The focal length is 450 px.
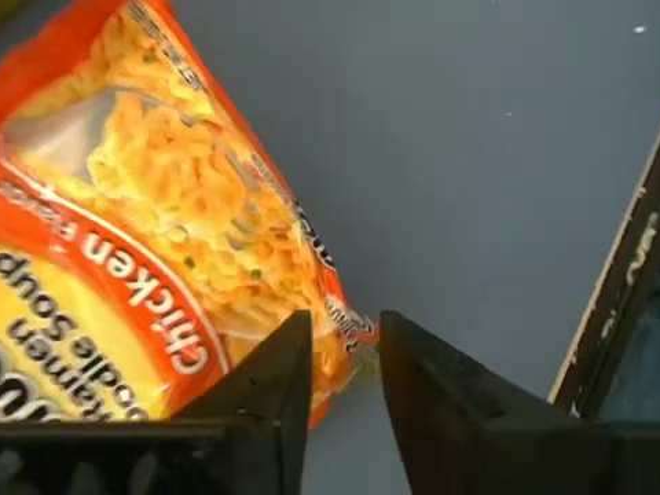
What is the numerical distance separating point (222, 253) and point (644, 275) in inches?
6.47

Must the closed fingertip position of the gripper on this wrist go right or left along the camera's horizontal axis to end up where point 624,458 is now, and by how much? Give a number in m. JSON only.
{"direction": "right", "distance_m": 0.020}

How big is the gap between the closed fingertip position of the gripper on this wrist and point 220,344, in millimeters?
36

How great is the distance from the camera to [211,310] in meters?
0.117

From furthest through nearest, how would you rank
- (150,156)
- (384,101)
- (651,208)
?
1. (651,208)
2. (384,101)
3. (150,156)

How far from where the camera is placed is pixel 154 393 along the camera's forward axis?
4.70 inches

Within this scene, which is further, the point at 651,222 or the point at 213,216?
the point at 651,222

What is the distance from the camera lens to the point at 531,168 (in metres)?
0.165

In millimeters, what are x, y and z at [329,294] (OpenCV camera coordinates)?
(0, 13, 123)

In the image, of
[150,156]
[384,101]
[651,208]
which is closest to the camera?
[150,156]

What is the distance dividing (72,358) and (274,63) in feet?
0.351

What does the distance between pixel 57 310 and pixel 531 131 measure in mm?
163

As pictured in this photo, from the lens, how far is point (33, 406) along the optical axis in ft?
0.388

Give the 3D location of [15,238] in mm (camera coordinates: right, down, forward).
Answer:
(-81, -2, 110)

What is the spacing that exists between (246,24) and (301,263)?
8.0cm

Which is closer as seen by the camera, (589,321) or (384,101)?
(384,101)

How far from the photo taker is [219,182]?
0.112m

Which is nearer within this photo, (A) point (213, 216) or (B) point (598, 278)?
(A) point (213, 216)

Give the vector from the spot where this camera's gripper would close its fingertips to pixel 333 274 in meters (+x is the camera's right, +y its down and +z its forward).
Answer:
(-0.003, -0.013, 0.016)

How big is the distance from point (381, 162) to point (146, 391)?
0.337 feet

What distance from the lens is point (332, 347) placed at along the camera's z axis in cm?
12.4

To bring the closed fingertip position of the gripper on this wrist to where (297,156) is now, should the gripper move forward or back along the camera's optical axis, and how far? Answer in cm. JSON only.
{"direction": "forward", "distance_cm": 3.9}

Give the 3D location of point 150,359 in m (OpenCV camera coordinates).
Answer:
(-0.049, 0.030, 0.117)

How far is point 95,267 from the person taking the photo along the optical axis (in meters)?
0.112

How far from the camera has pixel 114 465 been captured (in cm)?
3.5

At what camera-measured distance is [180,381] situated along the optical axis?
0.119 meters

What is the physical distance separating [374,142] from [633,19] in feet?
0.343
